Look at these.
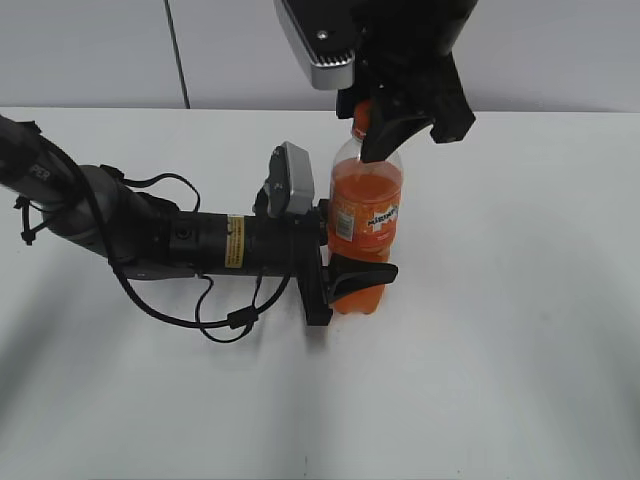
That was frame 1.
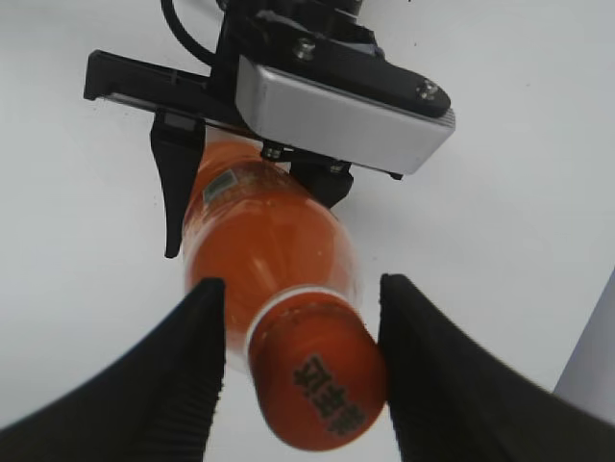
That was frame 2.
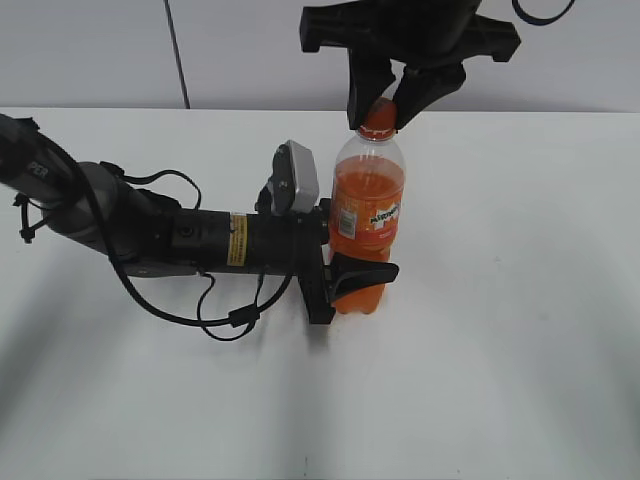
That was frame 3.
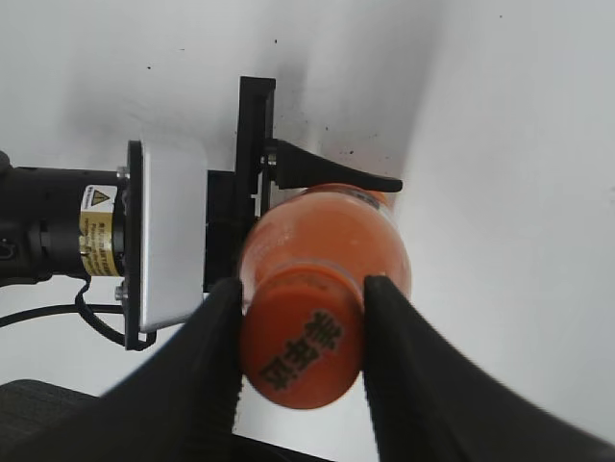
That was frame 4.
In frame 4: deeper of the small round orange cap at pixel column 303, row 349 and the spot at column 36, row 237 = the spot at column 36, row 237
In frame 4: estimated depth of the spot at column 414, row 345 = 8.5cm
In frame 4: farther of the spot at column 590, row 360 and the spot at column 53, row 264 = the spot at column 590, row 360
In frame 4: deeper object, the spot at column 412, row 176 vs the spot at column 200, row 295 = the spot at column 412, row 176
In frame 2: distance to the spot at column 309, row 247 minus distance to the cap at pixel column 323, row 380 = 3.4cm
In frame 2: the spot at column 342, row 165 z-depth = 22.0cm
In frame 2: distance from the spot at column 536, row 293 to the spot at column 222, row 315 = 34.9cm
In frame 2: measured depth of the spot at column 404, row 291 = 10.7cm
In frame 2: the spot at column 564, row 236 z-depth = 38.2cm
